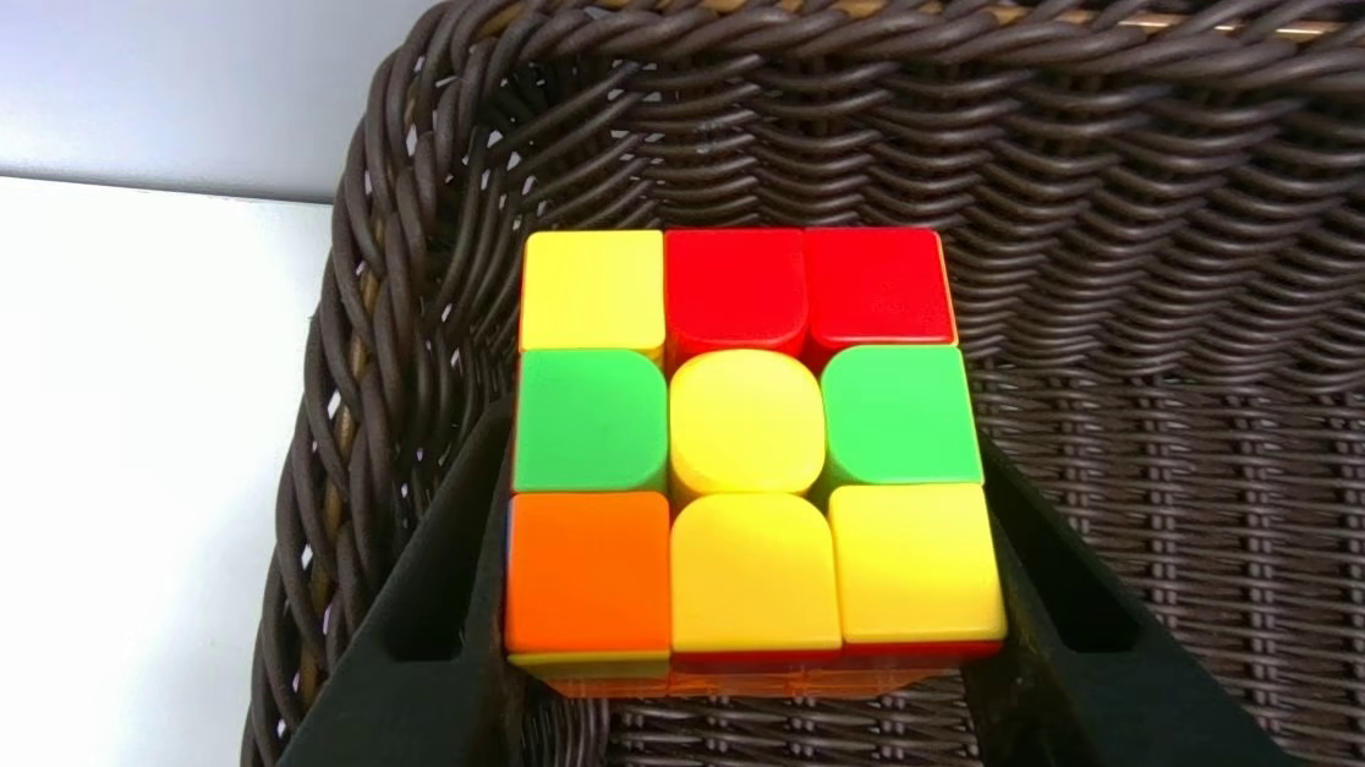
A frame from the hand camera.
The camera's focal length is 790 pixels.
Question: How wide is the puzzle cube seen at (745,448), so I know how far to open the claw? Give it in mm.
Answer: 19mm

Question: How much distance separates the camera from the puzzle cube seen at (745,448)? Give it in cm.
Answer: 9.8cm

